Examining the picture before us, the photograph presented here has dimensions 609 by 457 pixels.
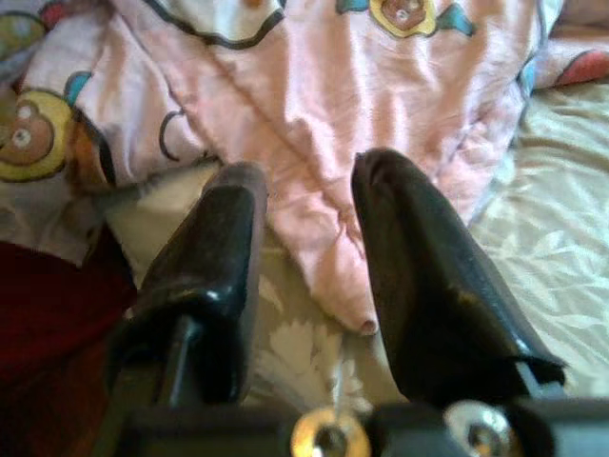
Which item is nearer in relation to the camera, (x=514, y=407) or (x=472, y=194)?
(x=514, y=407)

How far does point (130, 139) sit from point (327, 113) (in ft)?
0.54

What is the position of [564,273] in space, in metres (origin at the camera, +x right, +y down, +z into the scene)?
(0.207, 0.038, 0.297)

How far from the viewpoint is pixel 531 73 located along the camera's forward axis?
1.253 feet

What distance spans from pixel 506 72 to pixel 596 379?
0.27m

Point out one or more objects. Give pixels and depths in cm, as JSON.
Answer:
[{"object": "pale floral sheet", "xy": [532, 275], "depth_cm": 29.4}]

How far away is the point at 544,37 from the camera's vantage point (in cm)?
37.0

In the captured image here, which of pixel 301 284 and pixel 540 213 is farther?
pixel 540 213

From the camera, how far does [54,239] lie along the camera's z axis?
38.7 centimetres

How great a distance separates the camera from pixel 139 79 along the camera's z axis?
1.043 ft

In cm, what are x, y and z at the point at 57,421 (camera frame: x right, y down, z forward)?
(-47.1, 38.1, 74.5)

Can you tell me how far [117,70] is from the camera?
31.5 centimetres

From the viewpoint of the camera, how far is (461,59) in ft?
1.18

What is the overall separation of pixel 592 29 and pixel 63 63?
55.4 centimetres

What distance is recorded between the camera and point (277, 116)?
1.059 feet

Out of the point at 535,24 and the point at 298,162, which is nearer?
the point at 298,162

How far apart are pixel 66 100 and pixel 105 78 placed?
35 mm

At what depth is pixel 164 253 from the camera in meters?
0.07
